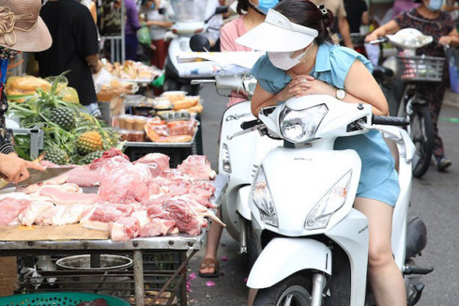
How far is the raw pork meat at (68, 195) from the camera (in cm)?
419.5
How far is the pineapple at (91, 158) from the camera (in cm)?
634.4
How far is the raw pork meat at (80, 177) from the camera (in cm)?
456.6
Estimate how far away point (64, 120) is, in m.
6.54
